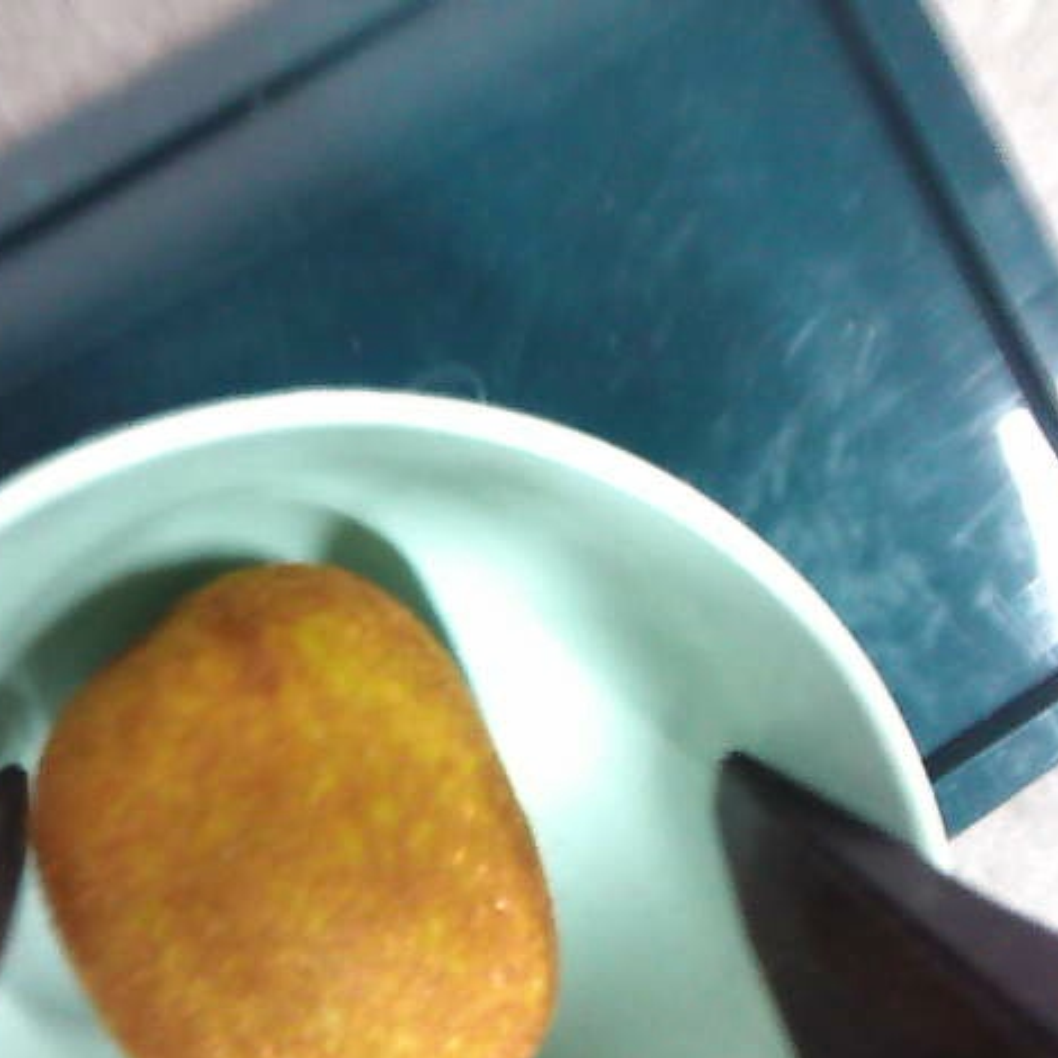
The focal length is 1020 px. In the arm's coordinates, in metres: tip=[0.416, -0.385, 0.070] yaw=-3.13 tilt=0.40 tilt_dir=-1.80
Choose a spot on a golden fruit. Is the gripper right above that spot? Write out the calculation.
Golden fruit: at (298, 822)
Spot straight below the gripper: (387, 788)
Gap right in the image ≈ -0.011 m
Gap up in the image ≈ -0.002 m
Image right, in the arm's axes = (cos(yaw), sin(yaw)) = (cos(-3.13), sin(-3.13)) = (-1.000, -0.012)
Image up, in the arm's axes = (-sin(yaw), cos(yaw)) = (0.012, -1.000)
Move = gap right * image right + gap up * image up = -0.011 * (-1.000, -0.012) + (-0.002) * (0.012, -1.000) = (0.011, 0.002) m
Goal = tip + move = (0.416, -0.385) + (0.011, 0.002) = (0.427, -0.383) m
Distance to move = sqrt(0.011^2 + 0.002^2) = 0.011 m
Lined up (within 0.02 m)? 0.011 < 0.02, so yes
